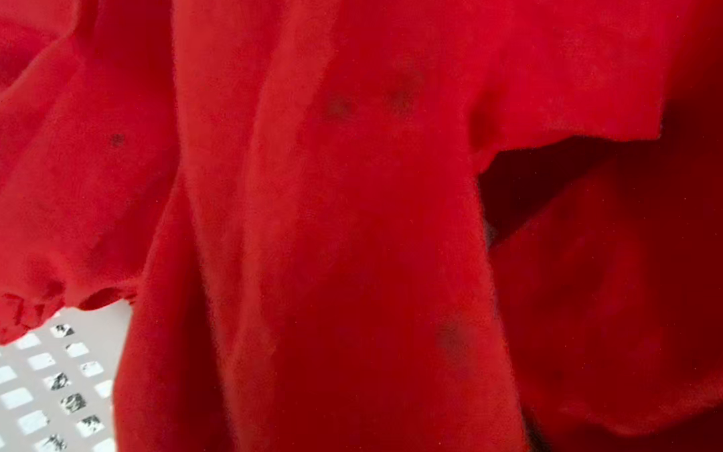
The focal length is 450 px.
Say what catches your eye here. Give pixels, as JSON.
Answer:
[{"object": "red shorts", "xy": [387, 118]}]

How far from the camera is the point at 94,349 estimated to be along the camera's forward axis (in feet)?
0.744

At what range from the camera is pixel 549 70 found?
0.075m

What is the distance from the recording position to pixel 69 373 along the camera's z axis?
22.7cm

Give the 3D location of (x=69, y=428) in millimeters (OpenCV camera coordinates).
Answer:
(-127, 81, 223)

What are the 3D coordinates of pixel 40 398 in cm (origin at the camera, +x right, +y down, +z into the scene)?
(-14.3, 7.0, 22.8)

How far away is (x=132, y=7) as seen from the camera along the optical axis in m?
0.117

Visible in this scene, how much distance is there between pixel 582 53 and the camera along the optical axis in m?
0.074

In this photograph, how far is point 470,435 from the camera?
2.48 inches

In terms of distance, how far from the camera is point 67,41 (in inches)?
4.64

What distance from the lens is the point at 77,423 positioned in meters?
0.223
